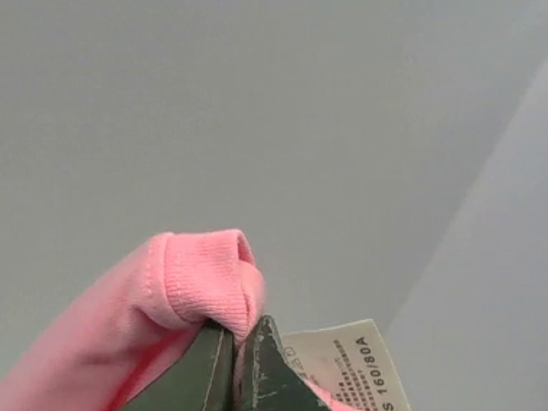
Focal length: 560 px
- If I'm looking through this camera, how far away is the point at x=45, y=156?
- 20.6 in
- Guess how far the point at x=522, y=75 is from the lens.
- 33.2 in
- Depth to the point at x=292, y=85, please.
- 24.8 in
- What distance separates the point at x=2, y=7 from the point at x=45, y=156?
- 5.3 in
